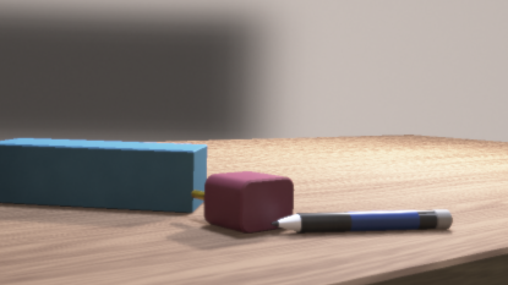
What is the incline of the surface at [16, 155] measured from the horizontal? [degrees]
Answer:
around 90 degrees
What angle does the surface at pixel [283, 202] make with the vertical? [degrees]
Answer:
around 0 degrees
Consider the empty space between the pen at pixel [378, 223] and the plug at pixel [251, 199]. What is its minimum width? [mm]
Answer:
around 4 millimetres
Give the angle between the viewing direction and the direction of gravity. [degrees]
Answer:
around 86 degrees
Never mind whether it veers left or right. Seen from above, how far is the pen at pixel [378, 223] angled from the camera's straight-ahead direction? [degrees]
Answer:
around 72 degrees
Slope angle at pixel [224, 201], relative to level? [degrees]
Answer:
around 90 degrees
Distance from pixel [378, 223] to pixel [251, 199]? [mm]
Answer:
around 62 millimetres
